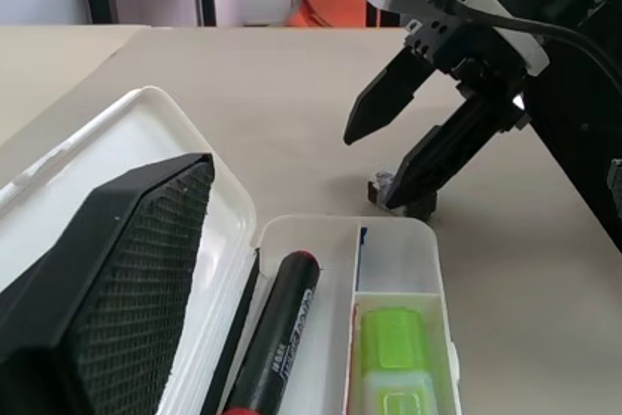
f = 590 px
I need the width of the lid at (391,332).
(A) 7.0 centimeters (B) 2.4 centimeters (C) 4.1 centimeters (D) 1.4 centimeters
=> (B) 2.4 centimeters
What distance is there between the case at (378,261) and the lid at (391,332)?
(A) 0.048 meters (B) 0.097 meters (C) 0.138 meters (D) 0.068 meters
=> (D) 0.068 meters
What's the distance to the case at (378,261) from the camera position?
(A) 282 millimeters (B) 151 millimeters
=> (A) 282 millimeters
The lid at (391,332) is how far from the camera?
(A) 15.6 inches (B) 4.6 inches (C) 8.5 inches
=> (C) 8.5 inches
